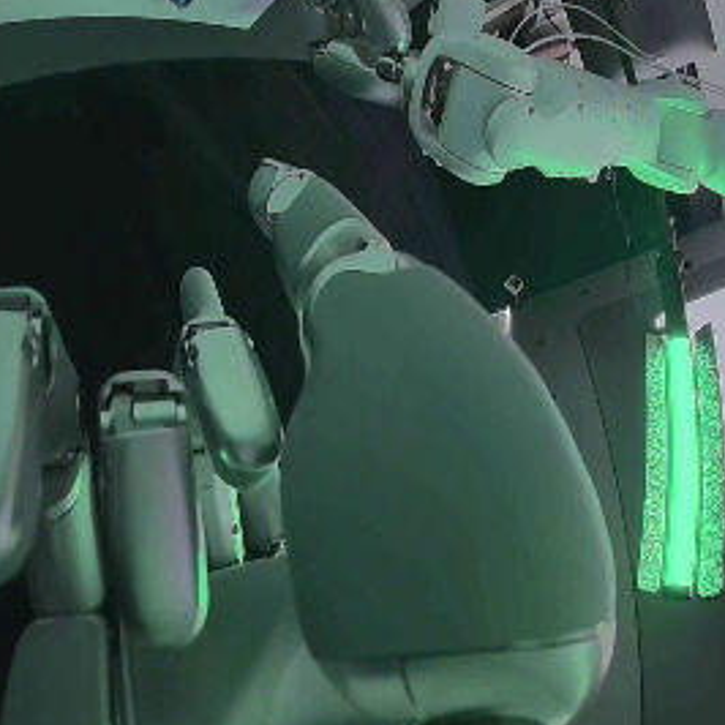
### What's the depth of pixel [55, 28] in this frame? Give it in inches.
6.1 inches

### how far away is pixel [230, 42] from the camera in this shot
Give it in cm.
36.2 centimeters

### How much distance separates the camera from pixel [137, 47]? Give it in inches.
9.7 inches

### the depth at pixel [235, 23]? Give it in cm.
33.2 centimeters

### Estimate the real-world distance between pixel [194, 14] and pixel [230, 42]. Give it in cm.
10.3 centimeters

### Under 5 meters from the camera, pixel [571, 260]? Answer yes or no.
yes

